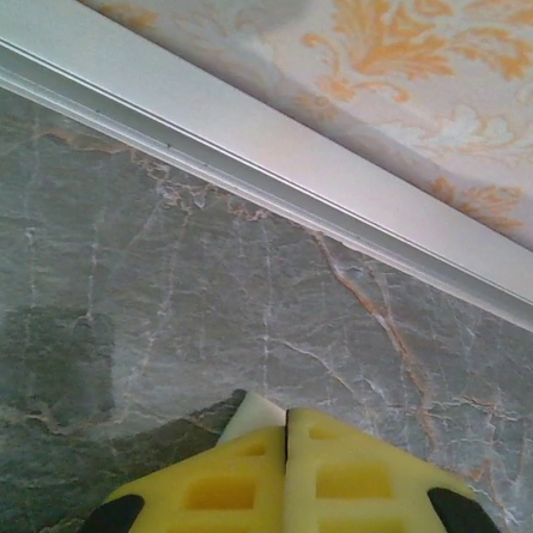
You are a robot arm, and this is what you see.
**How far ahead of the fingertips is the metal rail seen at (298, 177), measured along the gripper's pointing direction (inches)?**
2.5

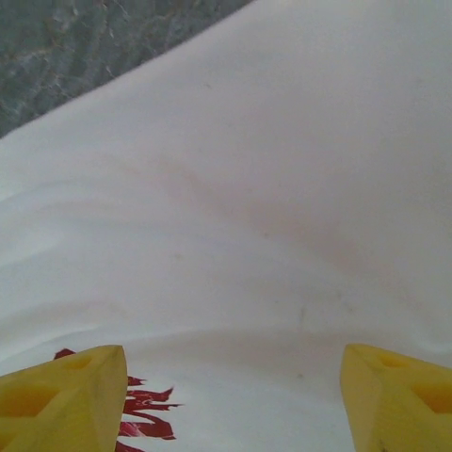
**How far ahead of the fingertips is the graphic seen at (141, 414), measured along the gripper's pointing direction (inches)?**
2.0

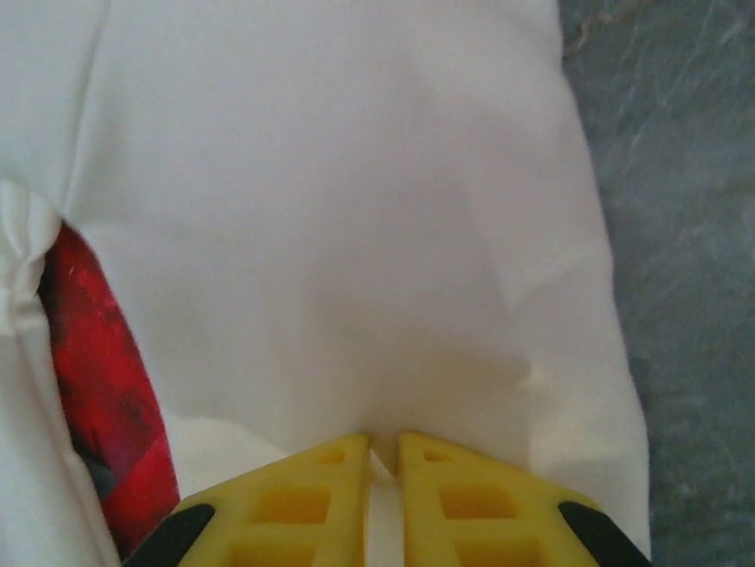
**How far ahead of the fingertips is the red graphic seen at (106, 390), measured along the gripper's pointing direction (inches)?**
0.8

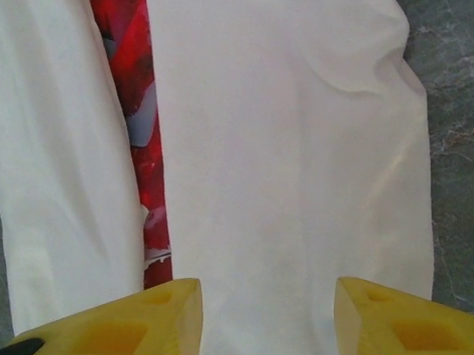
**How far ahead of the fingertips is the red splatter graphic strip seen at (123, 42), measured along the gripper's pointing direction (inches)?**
4.1

